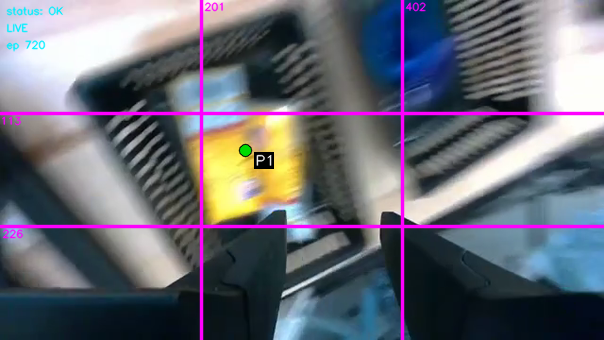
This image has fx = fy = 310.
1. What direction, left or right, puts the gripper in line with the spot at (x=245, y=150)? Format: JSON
{"result": "left"}
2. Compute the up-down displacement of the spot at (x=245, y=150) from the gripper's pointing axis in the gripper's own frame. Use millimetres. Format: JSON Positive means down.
{"down_mm": -3}
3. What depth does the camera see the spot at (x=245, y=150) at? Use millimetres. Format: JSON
{"result_mm": 190}
